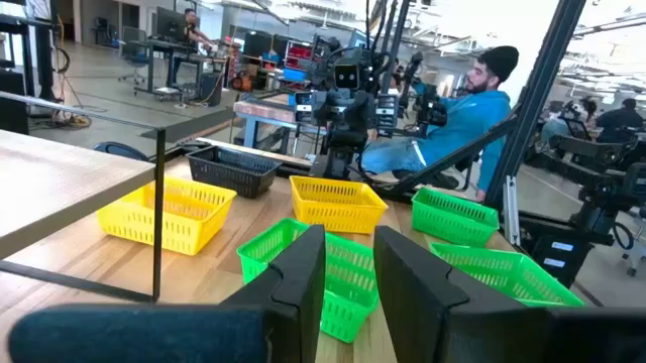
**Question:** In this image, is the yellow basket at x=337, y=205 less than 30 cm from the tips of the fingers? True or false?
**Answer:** False.

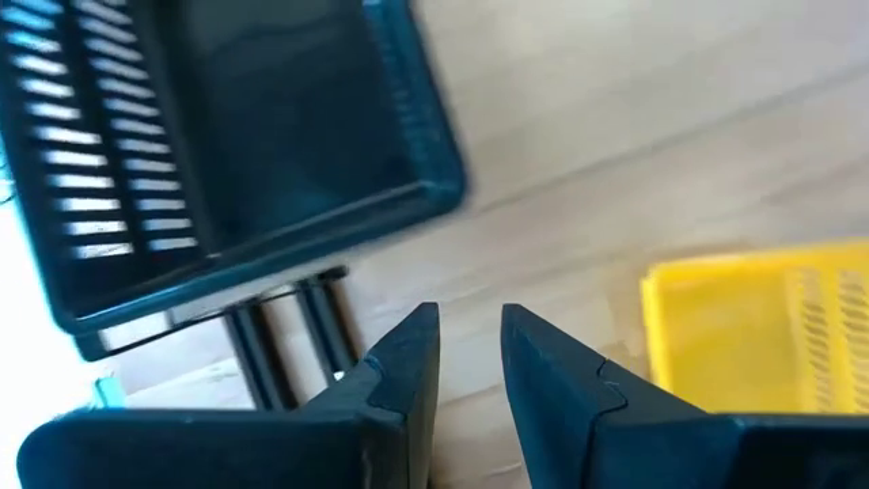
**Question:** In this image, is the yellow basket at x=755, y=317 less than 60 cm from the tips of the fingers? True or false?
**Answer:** True.

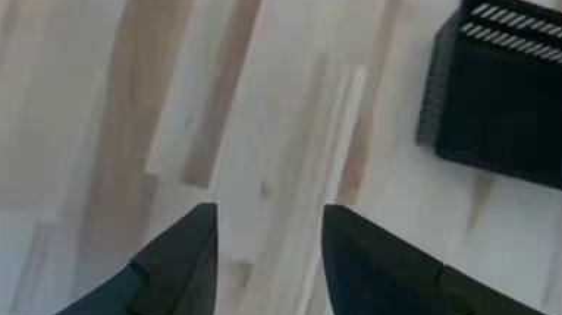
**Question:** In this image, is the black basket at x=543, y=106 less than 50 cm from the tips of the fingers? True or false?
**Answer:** True.

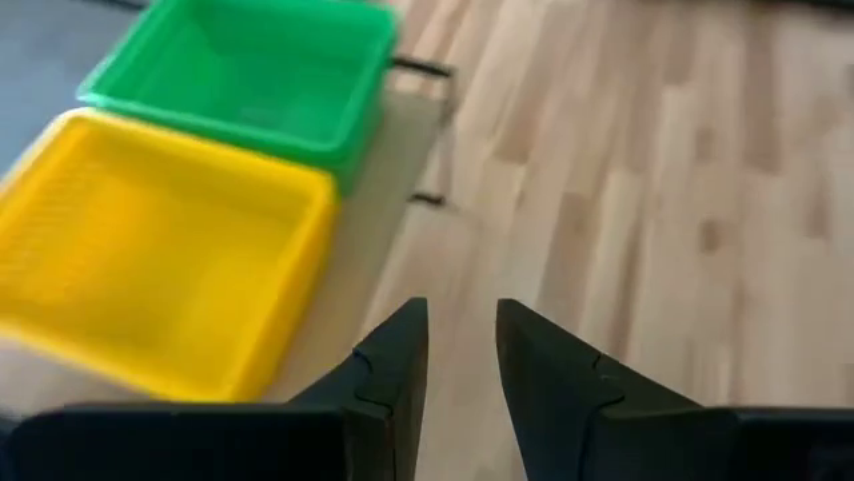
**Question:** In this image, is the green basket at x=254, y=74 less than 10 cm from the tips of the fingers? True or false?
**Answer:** False.

